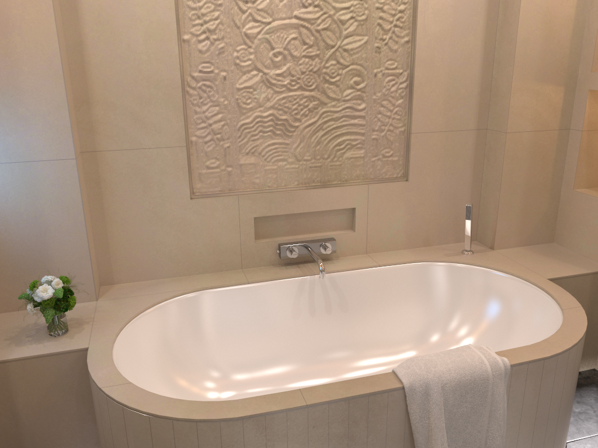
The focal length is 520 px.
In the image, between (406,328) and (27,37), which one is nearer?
(27,37)

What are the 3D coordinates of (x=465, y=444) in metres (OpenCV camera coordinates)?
(0.54, 0.71, 1.67)

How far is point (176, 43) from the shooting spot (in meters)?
2.10

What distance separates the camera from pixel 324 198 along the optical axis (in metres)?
2.48

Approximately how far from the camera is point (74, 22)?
1.98 m

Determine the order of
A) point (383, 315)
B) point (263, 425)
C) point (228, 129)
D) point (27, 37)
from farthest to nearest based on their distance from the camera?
point (383, 315)
point (228, 129)
point (27, 37)
point (263, 425)

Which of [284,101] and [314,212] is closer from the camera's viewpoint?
[284,101]

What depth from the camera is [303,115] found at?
2.36 m

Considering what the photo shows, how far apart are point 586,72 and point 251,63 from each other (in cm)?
158

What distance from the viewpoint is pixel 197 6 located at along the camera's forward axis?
2.10 m

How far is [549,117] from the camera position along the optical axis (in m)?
2.52

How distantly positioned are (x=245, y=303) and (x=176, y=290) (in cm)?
31

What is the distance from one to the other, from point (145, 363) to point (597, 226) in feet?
7.04

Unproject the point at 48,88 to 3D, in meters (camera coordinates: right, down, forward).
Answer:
(-0.91, -0.49, 1.88)

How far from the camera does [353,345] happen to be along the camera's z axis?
2418 mm

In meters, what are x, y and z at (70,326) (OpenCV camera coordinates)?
(-0.86, 0.39, 1.95)

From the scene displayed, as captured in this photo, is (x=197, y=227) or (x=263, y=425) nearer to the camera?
(x=263, y=425)

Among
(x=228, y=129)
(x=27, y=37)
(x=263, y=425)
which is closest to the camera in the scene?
(x=263, y=425)

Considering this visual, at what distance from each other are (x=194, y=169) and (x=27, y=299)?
2.79 feet

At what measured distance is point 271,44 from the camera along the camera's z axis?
2225mm

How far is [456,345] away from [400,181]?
32.9 inches

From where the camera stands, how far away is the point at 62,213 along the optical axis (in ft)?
6.64

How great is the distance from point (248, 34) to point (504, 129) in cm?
129
